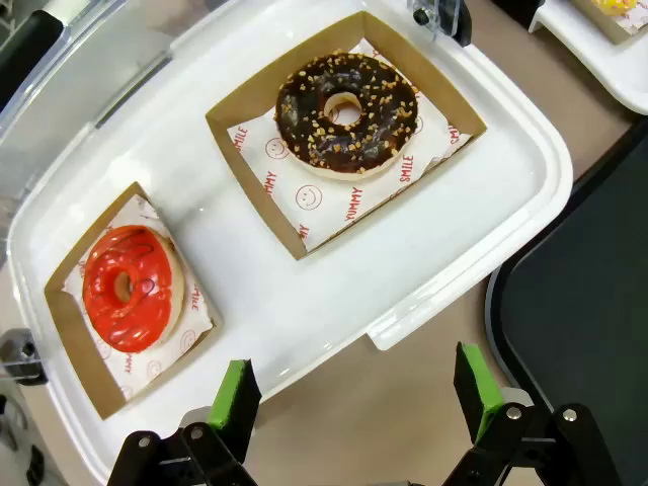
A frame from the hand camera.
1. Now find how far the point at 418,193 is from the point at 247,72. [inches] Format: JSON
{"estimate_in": 6.8}
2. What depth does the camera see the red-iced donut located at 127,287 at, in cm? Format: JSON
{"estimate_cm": 24.7}
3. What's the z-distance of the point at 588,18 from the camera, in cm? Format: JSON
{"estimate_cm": 21.8}
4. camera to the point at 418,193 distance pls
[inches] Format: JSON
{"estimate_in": 9.3}
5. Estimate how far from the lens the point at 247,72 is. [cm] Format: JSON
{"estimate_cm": 27.7}
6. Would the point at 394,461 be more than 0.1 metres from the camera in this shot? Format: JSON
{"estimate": true}
